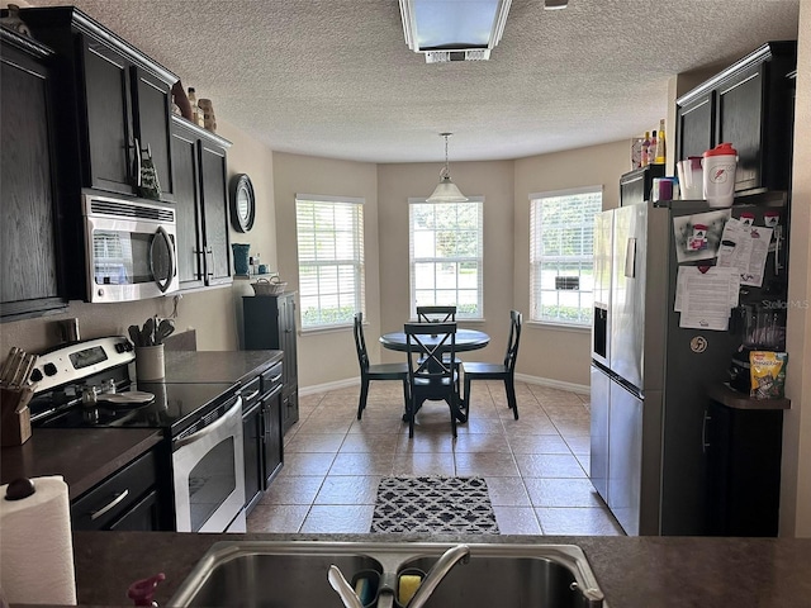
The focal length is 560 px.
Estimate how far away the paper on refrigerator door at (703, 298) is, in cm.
243.6
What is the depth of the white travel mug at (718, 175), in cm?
241.6
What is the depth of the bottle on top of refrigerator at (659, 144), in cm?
352.7
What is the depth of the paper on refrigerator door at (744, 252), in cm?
237.9
